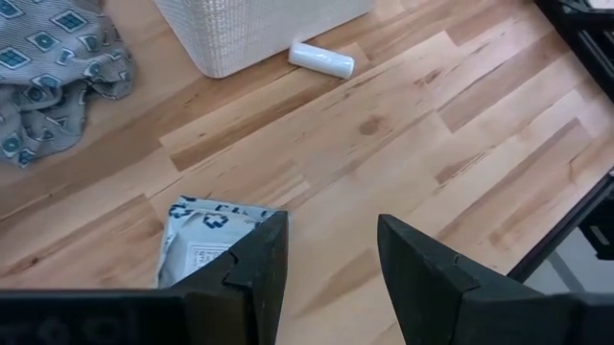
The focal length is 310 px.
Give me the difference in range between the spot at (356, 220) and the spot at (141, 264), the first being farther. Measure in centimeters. 6.1
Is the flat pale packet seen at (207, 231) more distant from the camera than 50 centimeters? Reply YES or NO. NO.
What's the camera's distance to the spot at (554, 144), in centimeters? 46.1
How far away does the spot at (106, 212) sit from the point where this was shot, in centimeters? 30.4
